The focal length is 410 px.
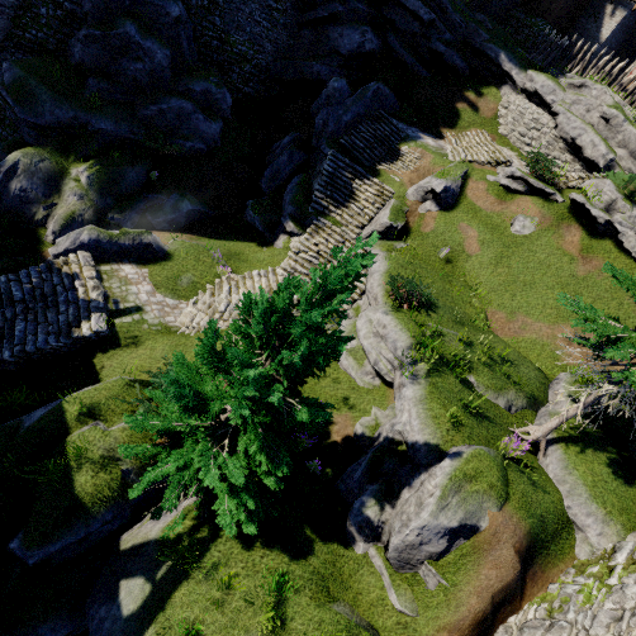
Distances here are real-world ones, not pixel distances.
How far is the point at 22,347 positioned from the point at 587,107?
30.5m

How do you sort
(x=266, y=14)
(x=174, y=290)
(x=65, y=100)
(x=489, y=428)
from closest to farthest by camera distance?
(x=489, y=428) → (x=174, y=290) → (x=65, y=100) → (x=266, y=14)

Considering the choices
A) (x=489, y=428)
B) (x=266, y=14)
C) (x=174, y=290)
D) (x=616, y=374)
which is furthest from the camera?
(x=266, y=14)

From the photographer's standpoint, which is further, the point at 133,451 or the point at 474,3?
the point at 474,3

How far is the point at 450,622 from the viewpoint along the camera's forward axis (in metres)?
8.54

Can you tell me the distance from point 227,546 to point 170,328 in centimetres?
823

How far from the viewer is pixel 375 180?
70.1ft

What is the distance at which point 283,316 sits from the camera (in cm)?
733

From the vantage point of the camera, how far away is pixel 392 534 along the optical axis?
893 cm

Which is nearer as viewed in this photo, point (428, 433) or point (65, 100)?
point (428, 433)

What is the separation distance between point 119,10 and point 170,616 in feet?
78.9

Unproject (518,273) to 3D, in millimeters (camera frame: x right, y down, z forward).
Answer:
(9221, -2085, 18338)

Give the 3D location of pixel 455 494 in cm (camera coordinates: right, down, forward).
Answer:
(298, 381, 877)

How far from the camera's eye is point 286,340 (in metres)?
7.24

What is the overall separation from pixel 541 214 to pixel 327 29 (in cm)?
1757

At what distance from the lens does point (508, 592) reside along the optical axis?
8.52m

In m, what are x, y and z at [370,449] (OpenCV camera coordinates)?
(1.40, 3.44, 10.70)

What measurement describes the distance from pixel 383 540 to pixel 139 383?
8.10 m

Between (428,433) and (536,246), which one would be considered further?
(536,246)

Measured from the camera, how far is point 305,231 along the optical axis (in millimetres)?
19652

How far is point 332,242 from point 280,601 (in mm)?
14293

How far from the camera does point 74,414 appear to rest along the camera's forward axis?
35.4ft

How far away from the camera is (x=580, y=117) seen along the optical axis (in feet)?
77.7
